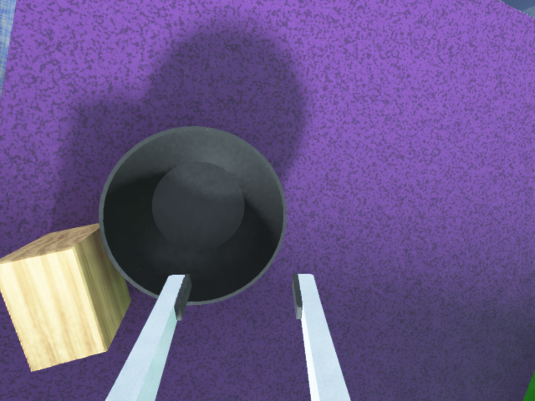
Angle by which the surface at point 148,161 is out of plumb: 28°
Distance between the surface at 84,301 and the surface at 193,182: 134 mm
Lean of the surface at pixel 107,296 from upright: 0°
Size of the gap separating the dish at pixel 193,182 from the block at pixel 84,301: 12 mm
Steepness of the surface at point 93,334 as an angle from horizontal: 0°
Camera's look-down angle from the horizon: 75°
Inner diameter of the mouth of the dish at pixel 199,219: 143 mm
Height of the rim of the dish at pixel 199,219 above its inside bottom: 58 mm
